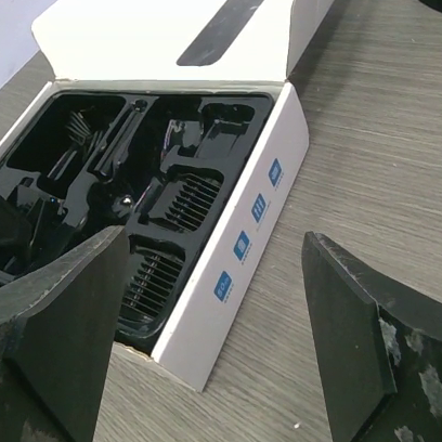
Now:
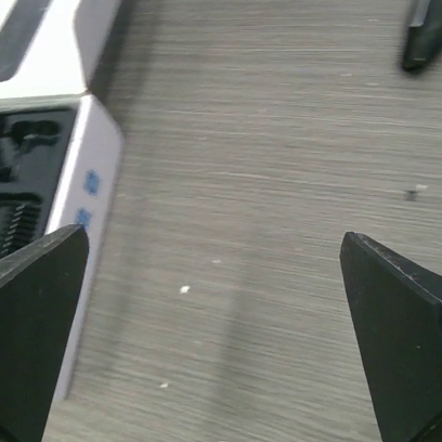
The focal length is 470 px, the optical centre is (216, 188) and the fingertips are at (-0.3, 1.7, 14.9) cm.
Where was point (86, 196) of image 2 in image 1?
[267, 184]
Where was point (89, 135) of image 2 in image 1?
[282, 123]
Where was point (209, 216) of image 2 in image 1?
[389, 248]
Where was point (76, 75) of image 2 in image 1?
[282, 62]
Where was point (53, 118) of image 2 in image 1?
[248, 103]
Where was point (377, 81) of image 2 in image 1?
out of view
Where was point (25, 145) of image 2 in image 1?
[214, 127]
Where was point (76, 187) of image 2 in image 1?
[260, 172]
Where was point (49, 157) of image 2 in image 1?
[236, 140]
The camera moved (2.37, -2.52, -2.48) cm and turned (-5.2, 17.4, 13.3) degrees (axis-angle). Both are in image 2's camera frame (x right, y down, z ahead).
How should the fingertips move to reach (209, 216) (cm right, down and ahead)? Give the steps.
Same point in image 1: (389, 248)
Lens distortion: small
Corrected for the turn = (389, 248) rotated by (5.2, -17.4, -13.3) degrees = (243, 180)
Disparity in y = 180 − 216 = -36 px
Pixels from centre = 180 − 188 = -8 px
Depth = (focal length × move down − pixels from centre × move ahead) ÷ disparity = (470 × (-2.52) − (-8) × (-2.48)) ÷ (-36) = (-1184.4 − 19.84) ÷ (-36) = -1204.24 ÷ (-36) = 33.5 cm
Right of the camera = (x − centre x) × depth ÷ focal length = (209 − 216) × 33.5 ÷ 470 = -0.5 cm
Down from the camera = (y − centre y) × depth ÷ focal length = (216 − 188) × 33.5 ÷ 470 = 2.0 cm
Offset = (right, down, depth) − fingertips = (-0.5, 2.0, 33.5) − (-0.3, 1.7, 14.9) = (-0.2, 0.3, 18.6) cm
Would the fingertips close on that exact spot? no
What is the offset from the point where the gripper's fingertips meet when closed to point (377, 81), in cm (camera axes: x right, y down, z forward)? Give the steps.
Same point in image 1: out of view, so can't triangulate
Depth by eye ≈ 35.4 cm
Right of the camera = (x − centre x) × depth ÷ focal length = (377 − 216) × 35.4 ÷ 470 = 12.1 cm
Down from the camera = (y − centre y) × depth ÷ focal length = (81 − 188) × 35.4 ÷ 470 = -8.1 cm
Offset = (right, down, depth) − fingertips = (12.1, -8.1, 35.4) − (-0.3, 1.7, 14.9) = (12.4, -9.8, 20.5) cm
Would the fingertips close on that exact spot? no
